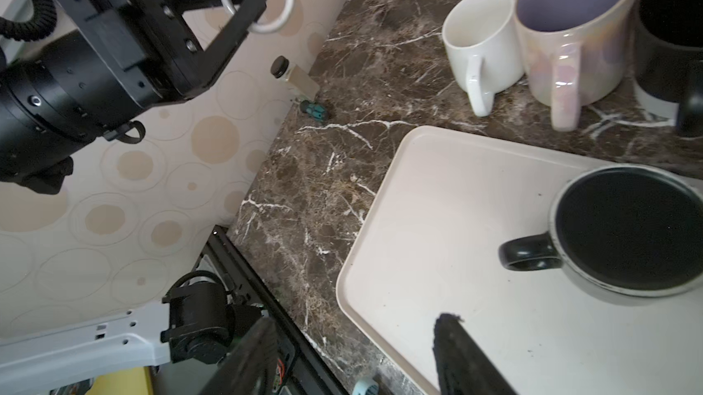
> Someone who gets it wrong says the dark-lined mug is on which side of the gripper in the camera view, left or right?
left
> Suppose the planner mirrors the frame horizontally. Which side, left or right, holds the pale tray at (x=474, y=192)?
left
